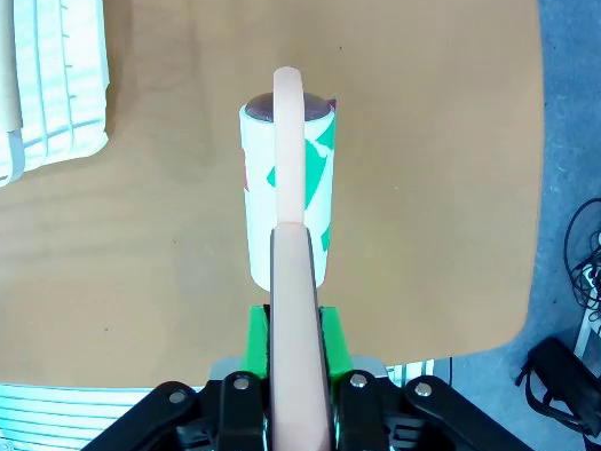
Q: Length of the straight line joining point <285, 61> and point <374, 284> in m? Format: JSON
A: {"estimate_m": 0.218}
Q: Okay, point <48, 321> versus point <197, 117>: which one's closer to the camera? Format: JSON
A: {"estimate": "point <197, 117>"}
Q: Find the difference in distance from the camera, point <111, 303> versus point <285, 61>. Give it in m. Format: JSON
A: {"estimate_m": 0.072}
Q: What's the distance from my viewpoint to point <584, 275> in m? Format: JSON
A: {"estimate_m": 1.253}
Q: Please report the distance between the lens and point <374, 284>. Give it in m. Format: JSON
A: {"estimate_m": 0.388}
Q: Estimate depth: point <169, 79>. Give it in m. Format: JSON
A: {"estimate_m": 0.317}
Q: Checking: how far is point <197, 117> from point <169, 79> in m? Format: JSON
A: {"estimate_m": 0.040}
